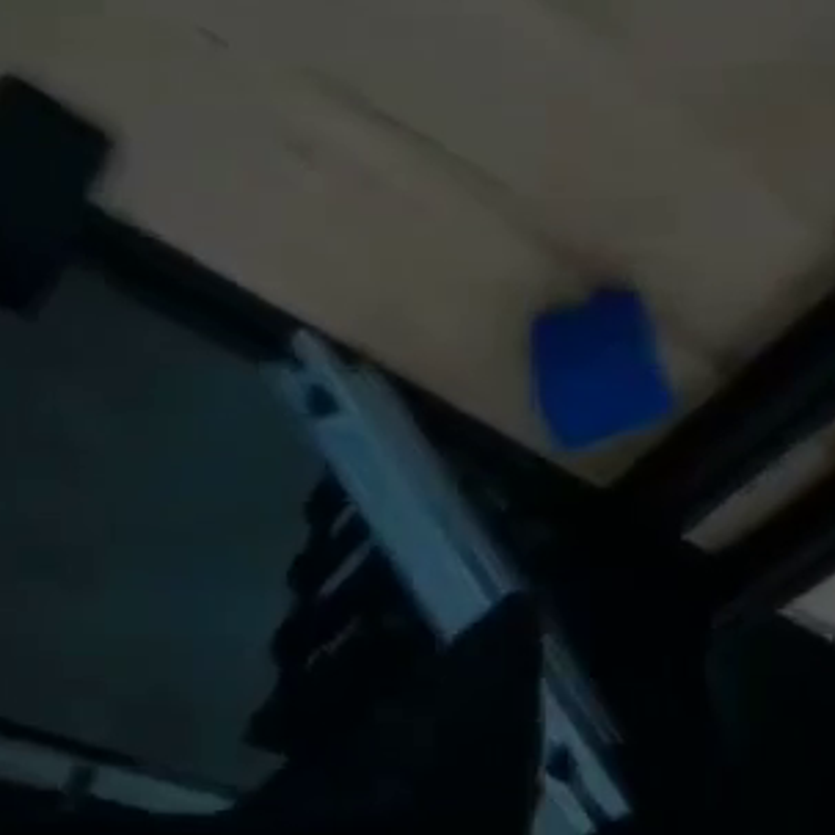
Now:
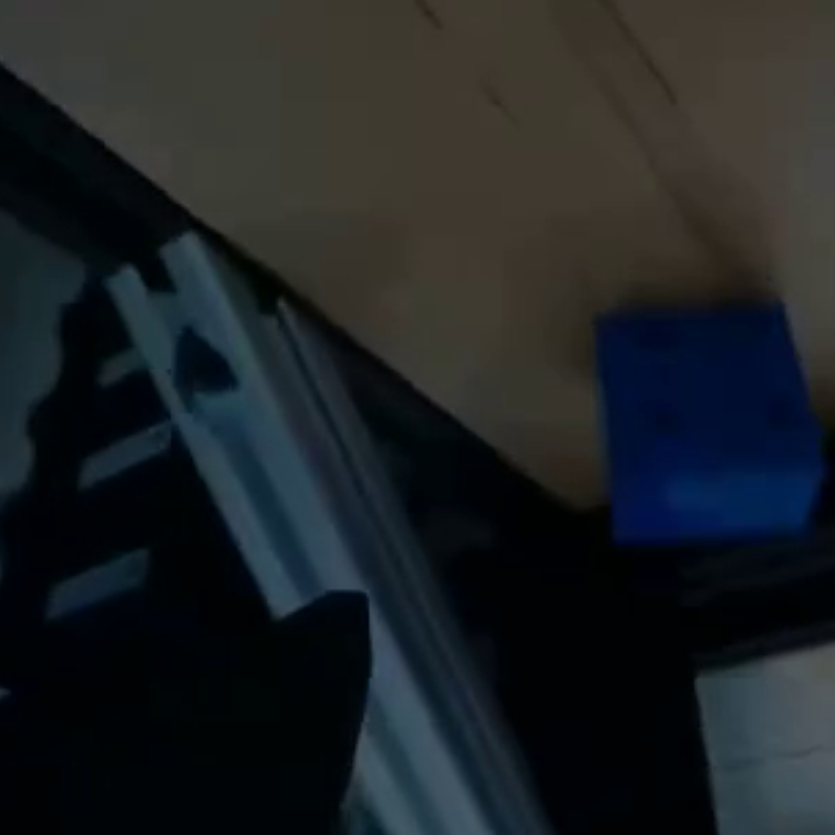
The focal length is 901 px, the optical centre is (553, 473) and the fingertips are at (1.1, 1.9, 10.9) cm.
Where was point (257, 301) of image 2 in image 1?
[346, 364]
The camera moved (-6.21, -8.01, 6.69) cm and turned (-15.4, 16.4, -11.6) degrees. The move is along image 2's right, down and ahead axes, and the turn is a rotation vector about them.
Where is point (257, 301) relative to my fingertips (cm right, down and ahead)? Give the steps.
Same point in image 1: (346, 364)
Lens distortion: small
With the camera's turn undone = (346, 364) rotated by (15.4, -16.4, 11.6) degrees = (76, -6)
Parallax in y = -6 - 301 = -307 px
Pixels from centre = -6 - 473 = -479 px
Depth = (focal length * move down - pixels from centre * move ahead) / parallax = (901 * (-8.01) - (-479) * 6.69) / (-307) = (-7217.01 - (-3204.51)) / (-307) = -4012.5 / (-307) = 13.1 cm
Right of the camera = (x - centre x) * depth / focal length = (257 - 553) * 13.1 / 901 = -4.3 cm
Down from the camera = (y - centre y) * depth / focal length = (301 - 473) * 13.1 / 901 = -2.5 cm
Offset = (right, down, depth) - fingertips = (-4.3, -2.5, 13.1) - (1.1, 1.9, 10.9) = (-5.4, -4.4, 2.2) cm
If I closed now, would that point be between the fingertips? no
